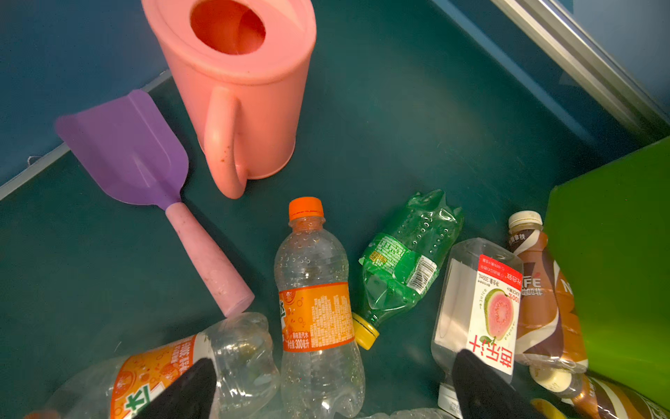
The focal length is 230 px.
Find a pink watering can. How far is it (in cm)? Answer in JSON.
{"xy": [252, 79], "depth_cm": 13.0}
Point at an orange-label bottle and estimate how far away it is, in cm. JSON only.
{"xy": [315, 309], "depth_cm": 16.6}
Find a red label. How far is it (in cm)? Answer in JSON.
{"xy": [494, 268], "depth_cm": 23.1}
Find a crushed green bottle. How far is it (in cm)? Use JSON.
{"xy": [403, 258], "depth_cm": 22.0}
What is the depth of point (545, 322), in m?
0.223
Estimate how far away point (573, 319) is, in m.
0.224
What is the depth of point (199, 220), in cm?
21.4
